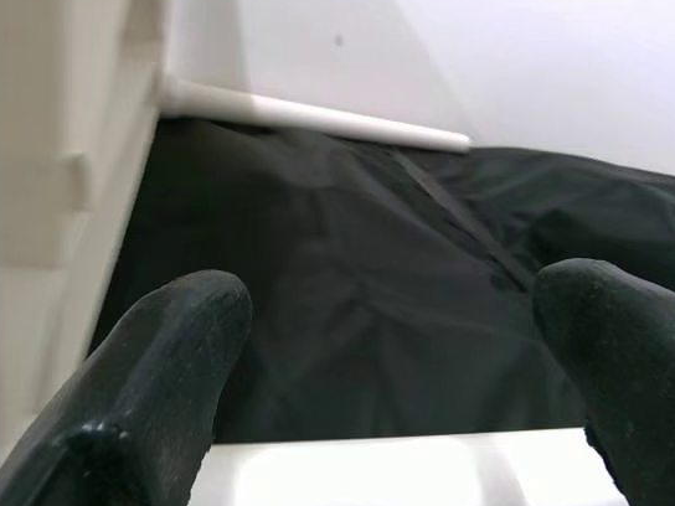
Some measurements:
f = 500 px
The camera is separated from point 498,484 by 14.7 cm.
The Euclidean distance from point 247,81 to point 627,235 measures 41.7 cm.
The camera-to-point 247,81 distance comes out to 56.4 cm.
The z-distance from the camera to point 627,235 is 36.6 cm.
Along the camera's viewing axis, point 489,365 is 21.7 cm out.
